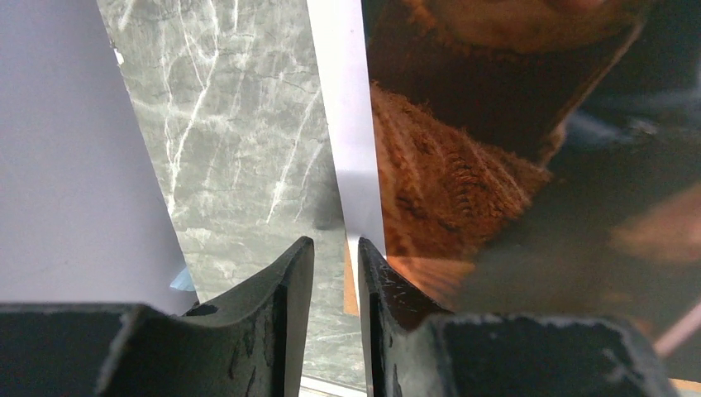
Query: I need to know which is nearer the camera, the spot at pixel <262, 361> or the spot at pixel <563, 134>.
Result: the spot at pixel <262, 361>
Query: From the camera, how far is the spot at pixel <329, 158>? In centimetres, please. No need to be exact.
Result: roughly 14 cm
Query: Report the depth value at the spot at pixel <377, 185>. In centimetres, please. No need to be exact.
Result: roughly 14 cm
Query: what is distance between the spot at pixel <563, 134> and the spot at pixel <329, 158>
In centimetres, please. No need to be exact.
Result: roughly 8 cm
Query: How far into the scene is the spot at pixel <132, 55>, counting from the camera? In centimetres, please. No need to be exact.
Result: roughly 13 cm
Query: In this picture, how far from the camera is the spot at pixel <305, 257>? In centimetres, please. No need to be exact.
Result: roughly 12 cm
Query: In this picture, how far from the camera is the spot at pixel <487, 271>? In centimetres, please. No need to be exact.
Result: roughly 14 cm
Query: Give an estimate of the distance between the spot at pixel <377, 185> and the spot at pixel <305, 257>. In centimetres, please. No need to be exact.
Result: roughly 4 cm
